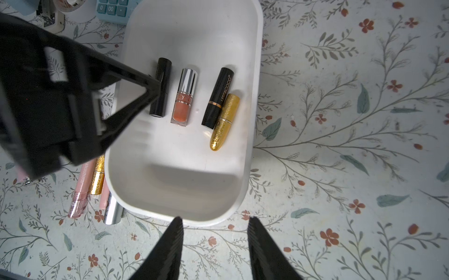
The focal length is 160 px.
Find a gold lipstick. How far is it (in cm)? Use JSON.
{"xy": [226, 116], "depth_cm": 21.1}
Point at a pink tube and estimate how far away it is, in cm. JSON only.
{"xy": [78, 204], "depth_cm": 25.4}
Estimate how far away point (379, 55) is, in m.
0.20
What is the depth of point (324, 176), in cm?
19.9
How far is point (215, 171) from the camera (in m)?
0.22
